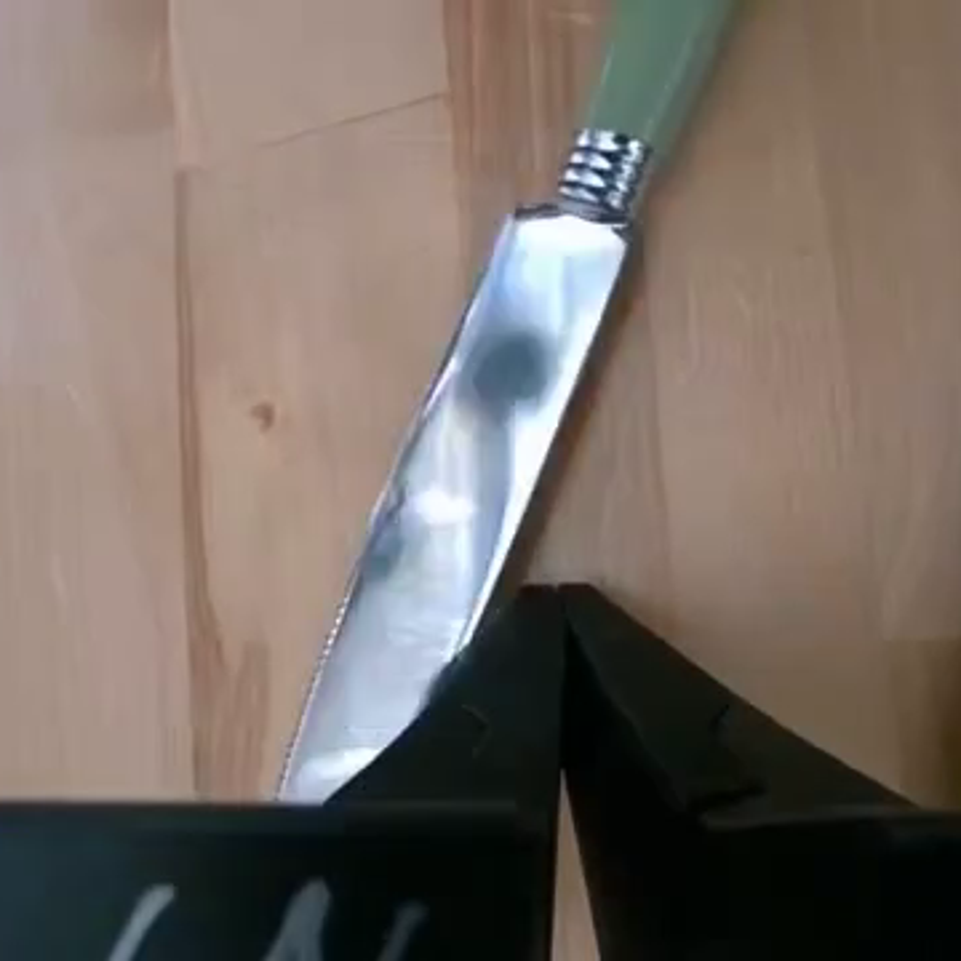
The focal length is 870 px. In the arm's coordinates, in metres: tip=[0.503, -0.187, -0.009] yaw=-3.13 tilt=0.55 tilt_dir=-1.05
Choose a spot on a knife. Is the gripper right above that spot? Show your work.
Knife: pixel (487, 423)
Spot straight below the gripper: (558, 640)
Gap right in the image: about -0.008 m
Gap up in the image: about 0.027 m
Image right, in the arm's axes = (cos(yaw), sin(yaw)) = (cos(-3.13), sin(-3.13)) = (-1.000, -0.012)
Image up, in the arm's axes = (-sin(yaw), cos(yaw)) = (0.012, -1.000)
Move = gap right * image right + gap up * image up = -0.008 * (-1.000, -0.012) + 0.027 * (0.012, -1.000) = (0.008, -0.027) m
Goal = tip + move = (0.503, -0.187) + (0.008, -0.027) = (0.511, -0.214) m
Distance to move = sqrt(0.008^2 + (-0.027)^2) = 0.028 m
Lined up (within 0.02 m)? 0.028 >= 0.02, so no
